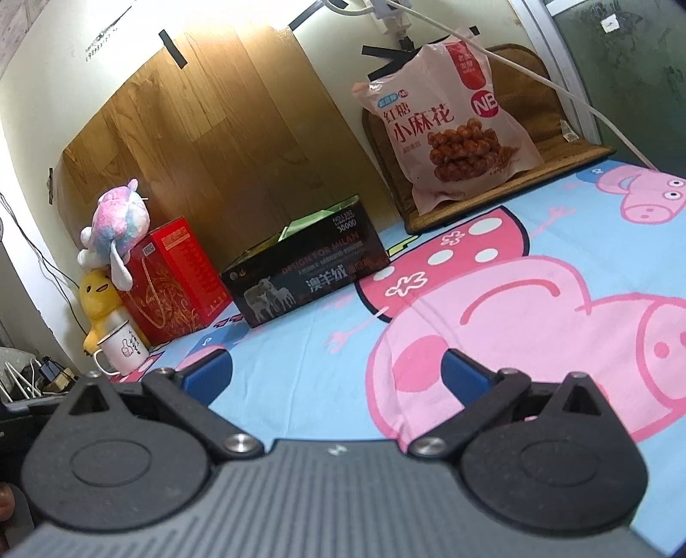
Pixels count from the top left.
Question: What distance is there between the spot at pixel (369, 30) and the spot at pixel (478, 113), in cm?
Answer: 24.2 centimetres.

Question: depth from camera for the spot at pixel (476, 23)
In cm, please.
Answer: 39.1 centimetres.

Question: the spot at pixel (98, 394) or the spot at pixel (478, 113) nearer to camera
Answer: The spot at pixel (98, 394).

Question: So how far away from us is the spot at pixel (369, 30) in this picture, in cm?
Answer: 42.2 centimetres.

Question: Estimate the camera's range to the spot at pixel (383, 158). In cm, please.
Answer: 50.8 centimetres.

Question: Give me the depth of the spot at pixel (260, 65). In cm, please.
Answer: 45.1 centimetres.

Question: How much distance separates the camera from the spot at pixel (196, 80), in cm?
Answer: 47.0 centimetres.

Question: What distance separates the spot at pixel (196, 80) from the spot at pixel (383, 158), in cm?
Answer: 37.6 centimetres.

